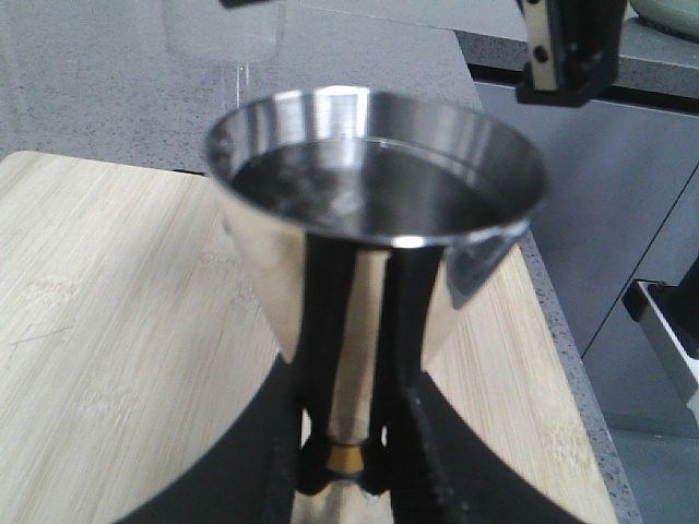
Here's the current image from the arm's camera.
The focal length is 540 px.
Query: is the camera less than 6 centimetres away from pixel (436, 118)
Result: no
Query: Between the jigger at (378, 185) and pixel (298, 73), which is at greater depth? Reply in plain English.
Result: Pixel (298, 73) is the more distant one.
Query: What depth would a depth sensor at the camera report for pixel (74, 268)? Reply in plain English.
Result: Maybe 23.0 centimetres.
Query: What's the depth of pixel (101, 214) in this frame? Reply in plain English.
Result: Approximately 26.0 centimetres.
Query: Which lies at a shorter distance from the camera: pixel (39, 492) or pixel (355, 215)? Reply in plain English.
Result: Pixel (355, 215) is closer.
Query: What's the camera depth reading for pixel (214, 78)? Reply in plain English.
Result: Looks like 45.7 centimetres.
